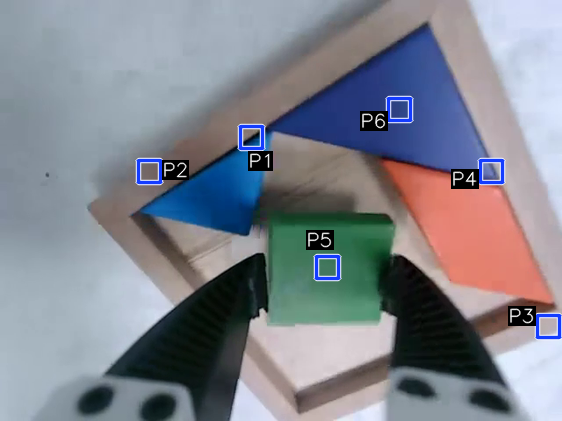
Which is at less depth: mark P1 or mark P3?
mark P1
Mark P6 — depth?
9.9 cm
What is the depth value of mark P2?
10.9 cm
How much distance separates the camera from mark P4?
10.7 cm
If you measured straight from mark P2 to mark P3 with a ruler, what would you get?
13.8 cm
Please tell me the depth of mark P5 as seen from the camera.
11.4 cm
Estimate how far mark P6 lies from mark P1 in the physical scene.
3.9 cm
